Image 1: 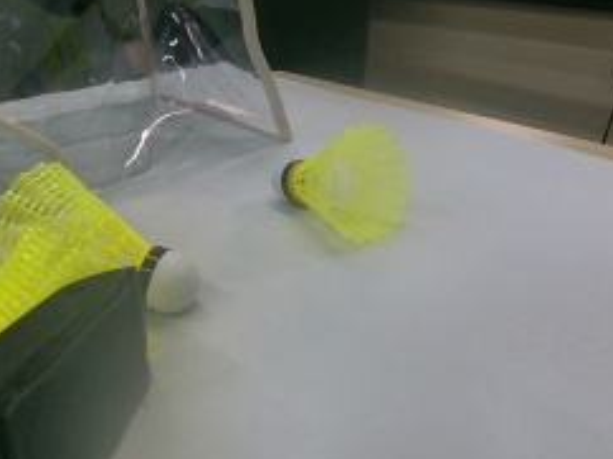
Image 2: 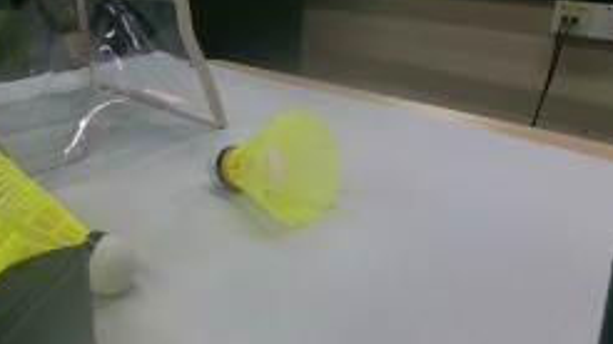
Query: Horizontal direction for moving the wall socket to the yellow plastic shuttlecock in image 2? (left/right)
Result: left
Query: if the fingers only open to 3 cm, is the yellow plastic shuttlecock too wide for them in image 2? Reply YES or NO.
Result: YES
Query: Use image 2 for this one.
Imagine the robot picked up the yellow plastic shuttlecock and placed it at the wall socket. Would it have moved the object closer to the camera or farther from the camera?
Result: farther
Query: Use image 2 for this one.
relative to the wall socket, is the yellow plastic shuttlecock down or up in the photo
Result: down
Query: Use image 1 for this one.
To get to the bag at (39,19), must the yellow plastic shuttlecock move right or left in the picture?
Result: left
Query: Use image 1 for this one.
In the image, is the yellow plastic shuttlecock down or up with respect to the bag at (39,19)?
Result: down
